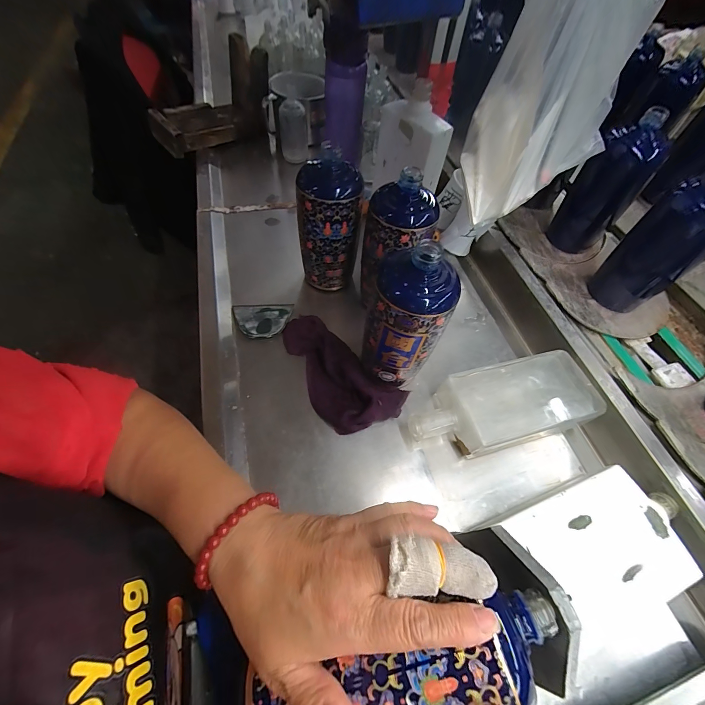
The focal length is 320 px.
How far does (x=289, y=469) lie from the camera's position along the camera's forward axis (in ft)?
1.14

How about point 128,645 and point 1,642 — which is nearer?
point 1,642

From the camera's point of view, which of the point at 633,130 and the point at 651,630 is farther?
the point at 633,130

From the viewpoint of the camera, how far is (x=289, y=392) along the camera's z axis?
40.0cm

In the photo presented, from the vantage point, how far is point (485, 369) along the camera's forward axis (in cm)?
38.6

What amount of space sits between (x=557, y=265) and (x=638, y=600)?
435mm

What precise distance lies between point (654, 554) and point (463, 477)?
17.1cm

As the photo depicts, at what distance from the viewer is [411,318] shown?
0.944 ft

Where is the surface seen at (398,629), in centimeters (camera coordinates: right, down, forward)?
(2.3, 14.0, 16.3)

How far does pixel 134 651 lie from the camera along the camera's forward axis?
204 mm

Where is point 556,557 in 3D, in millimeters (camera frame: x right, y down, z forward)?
(180, 181, 285)

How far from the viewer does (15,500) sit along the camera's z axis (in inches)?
7.30

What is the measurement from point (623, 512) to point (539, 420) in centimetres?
10.7

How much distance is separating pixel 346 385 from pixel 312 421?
0.06 metres

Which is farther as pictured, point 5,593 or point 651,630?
point 651,630

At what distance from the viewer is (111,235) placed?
1323mm

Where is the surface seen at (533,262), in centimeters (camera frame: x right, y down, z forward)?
(28.7, -14.3, 51.2)

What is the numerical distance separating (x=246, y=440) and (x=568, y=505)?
33.5 cm

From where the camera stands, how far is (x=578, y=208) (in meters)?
0.49

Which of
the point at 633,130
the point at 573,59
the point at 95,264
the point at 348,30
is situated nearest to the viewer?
the point at 573,59

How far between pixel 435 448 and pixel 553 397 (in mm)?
147

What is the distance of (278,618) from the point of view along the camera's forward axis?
17.3cm

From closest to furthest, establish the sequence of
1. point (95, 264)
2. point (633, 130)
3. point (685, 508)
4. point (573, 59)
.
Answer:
point (573, 59), point (685, 508), point (633, 130), point (95, 264)
